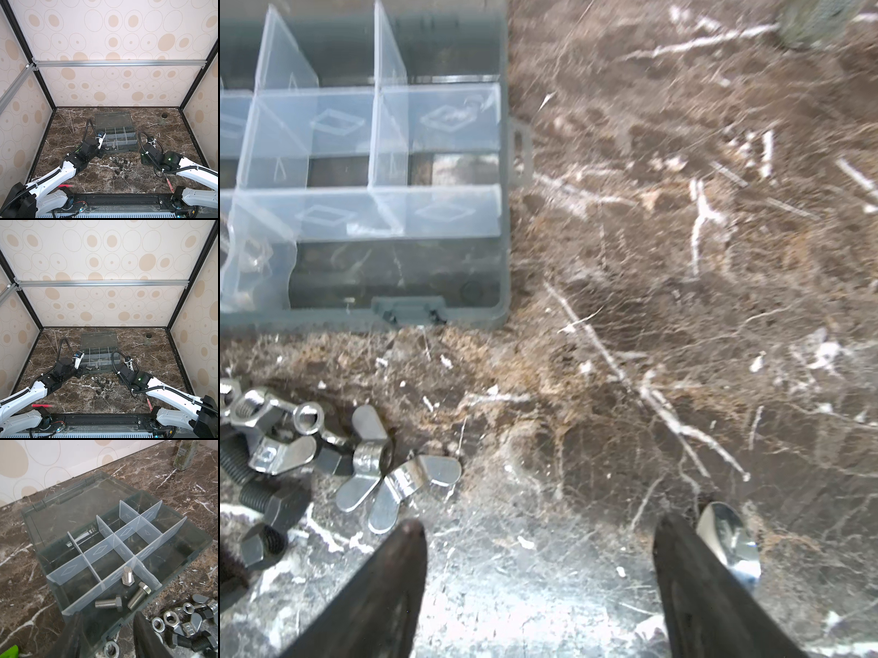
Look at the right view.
The distance from the fingertips to the shiny spoon at (728,541) is 16 centimeters.
